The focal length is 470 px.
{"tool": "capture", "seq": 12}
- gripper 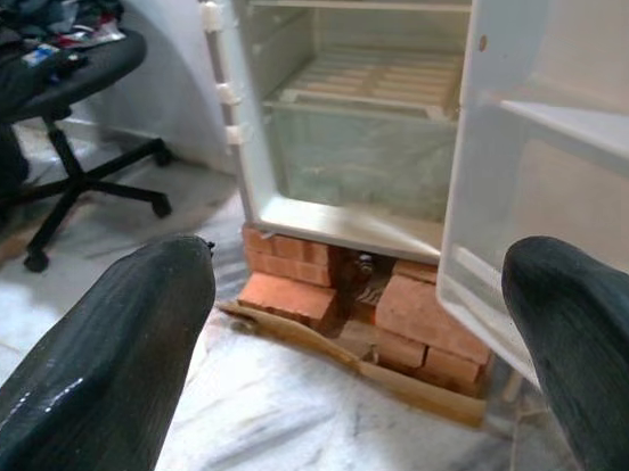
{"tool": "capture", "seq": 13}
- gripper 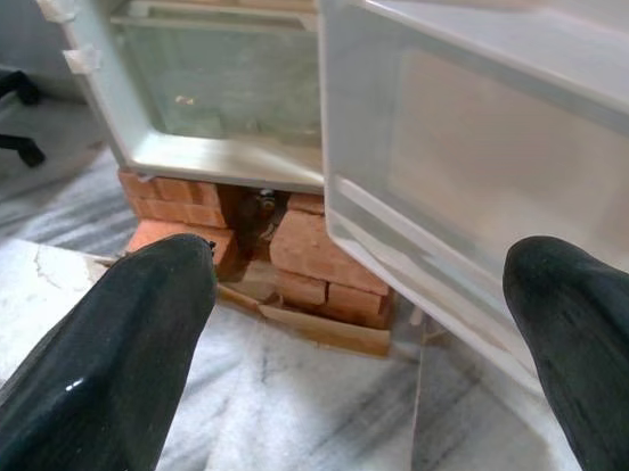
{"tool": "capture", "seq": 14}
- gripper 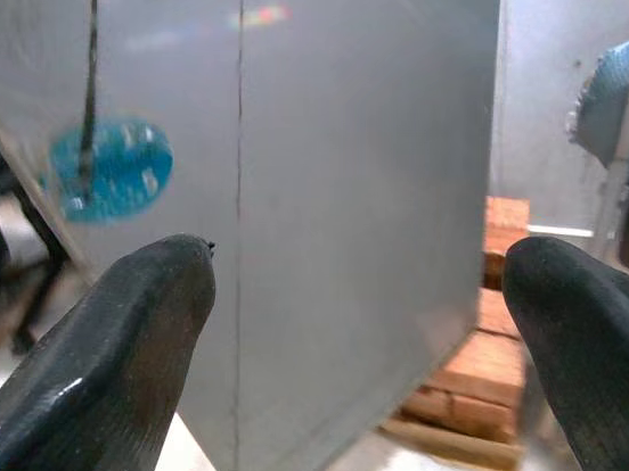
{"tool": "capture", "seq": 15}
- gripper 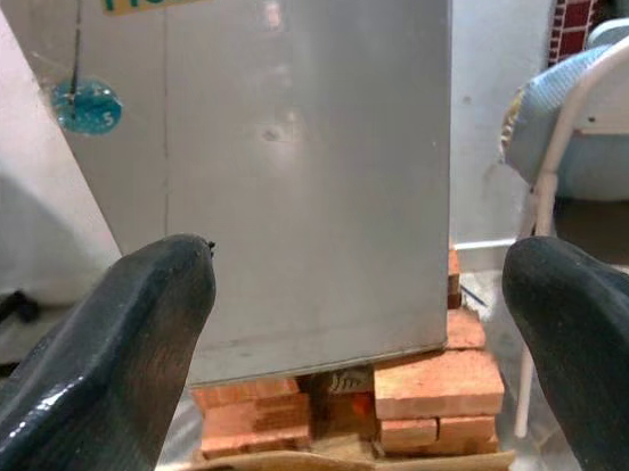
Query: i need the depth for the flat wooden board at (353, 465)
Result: That's 82.4 centimetres.
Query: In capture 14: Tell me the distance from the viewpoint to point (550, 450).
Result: Approximately 78.3 centimetres.
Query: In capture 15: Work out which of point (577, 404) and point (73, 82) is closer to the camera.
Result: The closer one is point (577, 404).
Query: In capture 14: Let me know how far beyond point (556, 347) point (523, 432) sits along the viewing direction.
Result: Roughly 72.9 centimetres.
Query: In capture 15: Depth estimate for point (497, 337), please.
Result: Roughly 97.8 centimetres.
